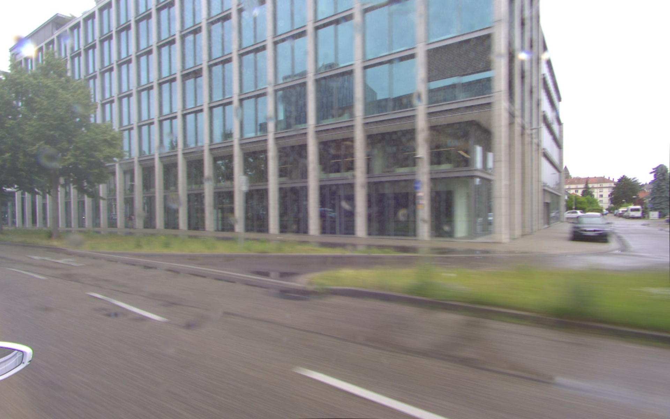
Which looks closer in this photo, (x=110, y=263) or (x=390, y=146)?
(x=110, y=263)

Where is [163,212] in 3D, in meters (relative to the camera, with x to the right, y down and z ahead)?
(-17.13, -0.35, 34.11)

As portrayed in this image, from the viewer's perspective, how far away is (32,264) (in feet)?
35.8

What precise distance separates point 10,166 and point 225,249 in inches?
874

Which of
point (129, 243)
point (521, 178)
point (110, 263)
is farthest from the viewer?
point (521, 178)

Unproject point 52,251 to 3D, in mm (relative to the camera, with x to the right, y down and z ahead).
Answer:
(-12082, 1472, 14633)

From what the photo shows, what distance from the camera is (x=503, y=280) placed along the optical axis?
6857 mm

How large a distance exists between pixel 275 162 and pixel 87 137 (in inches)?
457

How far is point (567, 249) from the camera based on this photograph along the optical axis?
15614 mm

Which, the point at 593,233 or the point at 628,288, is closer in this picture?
the point at 628,288

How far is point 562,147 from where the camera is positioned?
5400 centimetres

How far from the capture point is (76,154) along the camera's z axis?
19843mm

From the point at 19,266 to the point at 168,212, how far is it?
30032mm

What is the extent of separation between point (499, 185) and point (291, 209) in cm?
1555

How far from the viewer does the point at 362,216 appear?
21.9 metres

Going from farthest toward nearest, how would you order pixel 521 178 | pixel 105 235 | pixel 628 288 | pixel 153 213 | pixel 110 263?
pixel 153 213 → pixel 521 178 → pixel 105 235 → pixel 110 263 → pixel 628 288

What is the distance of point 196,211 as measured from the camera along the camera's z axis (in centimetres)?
3721

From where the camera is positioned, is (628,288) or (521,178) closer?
(628,288)

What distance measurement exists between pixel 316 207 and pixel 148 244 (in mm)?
11168

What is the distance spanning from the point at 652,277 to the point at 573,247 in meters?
11.4

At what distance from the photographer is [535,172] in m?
26.9

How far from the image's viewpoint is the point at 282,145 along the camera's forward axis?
26747 millimetres

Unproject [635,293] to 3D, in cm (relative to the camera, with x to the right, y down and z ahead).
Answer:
(467, 117, 533)
